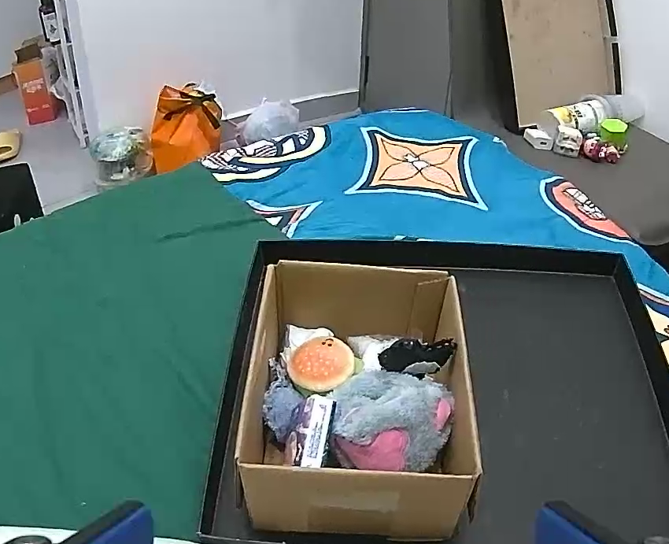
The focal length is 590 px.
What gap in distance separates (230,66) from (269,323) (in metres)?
1.377

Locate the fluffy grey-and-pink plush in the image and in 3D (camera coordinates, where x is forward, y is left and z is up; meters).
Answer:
(391, 421), at (0.361, -0.036, -0.094)

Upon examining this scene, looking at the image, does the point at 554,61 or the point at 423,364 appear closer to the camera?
the point at 423,364

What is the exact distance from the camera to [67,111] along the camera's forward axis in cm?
196.5

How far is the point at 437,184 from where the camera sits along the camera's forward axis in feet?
2.425

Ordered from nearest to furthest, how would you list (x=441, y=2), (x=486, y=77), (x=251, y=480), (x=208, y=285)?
(x=251, y=480)
(x=208, y=285)
(x=486, y=77)
(x=441, y=2)

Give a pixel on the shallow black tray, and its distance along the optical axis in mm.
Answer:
[574,393], 474 mm

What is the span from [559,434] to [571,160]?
1.895 ft

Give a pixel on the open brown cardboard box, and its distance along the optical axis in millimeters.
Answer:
(352, 496), 325 millimeters

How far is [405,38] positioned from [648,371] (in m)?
1.373

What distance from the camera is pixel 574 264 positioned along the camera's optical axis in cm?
58.5

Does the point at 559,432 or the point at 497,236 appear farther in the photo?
the point at 497,236

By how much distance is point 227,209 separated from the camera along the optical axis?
2.289ft

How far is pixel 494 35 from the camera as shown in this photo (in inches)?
35.66

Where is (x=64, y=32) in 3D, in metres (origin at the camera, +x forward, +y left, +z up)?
(1.505, 0.784, 0.735)

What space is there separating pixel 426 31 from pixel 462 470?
4.710 feet

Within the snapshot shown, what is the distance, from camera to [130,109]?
60.66 inches

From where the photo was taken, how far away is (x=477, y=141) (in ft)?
2.703

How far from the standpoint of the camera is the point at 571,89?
3.259 feet

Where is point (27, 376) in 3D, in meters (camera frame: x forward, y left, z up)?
(0.494, 0.291, -0.089)
